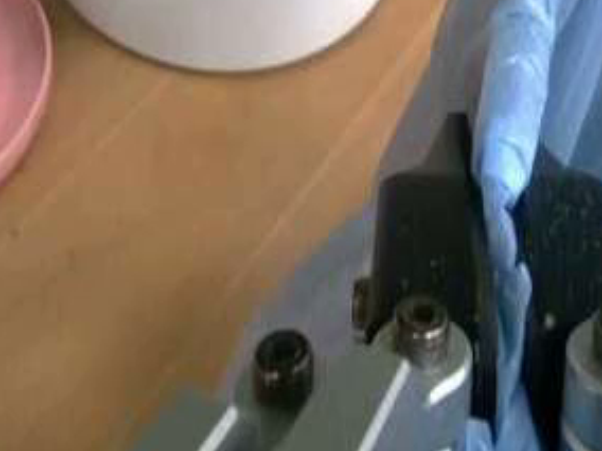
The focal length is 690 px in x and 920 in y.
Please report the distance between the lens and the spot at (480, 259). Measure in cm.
I'd estimate 9.9 cm.
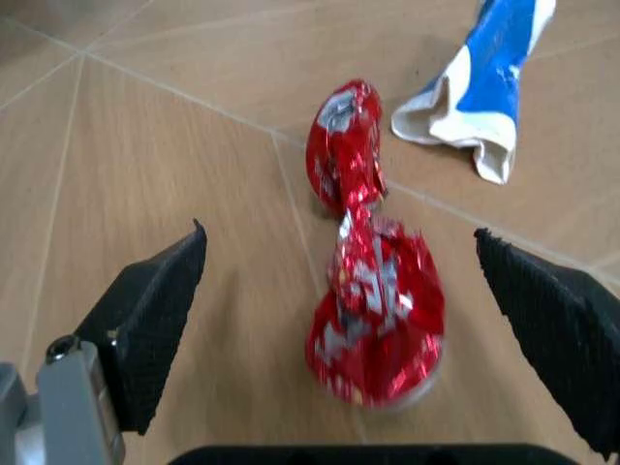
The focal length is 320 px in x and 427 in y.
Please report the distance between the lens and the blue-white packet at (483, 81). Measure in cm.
I'd estimate 21.9 cm.
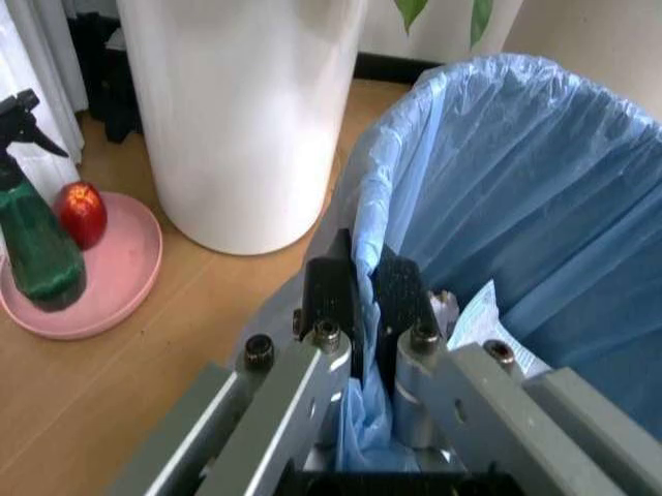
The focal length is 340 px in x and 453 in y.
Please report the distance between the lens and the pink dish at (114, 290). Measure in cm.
I'd estimate 51.4 cm.
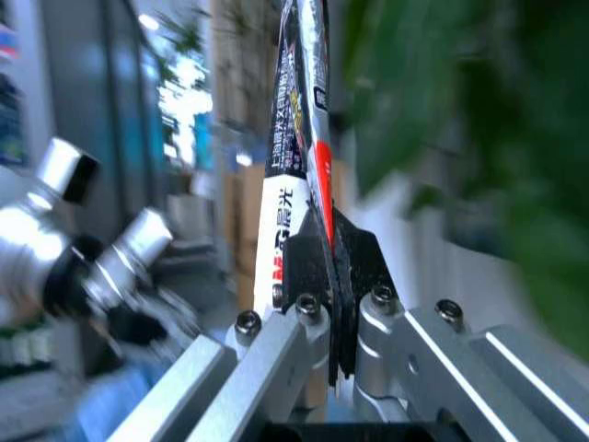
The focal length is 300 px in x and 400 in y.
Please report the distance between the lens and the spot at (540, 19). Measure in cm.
I'd estimate 29.0 cm.
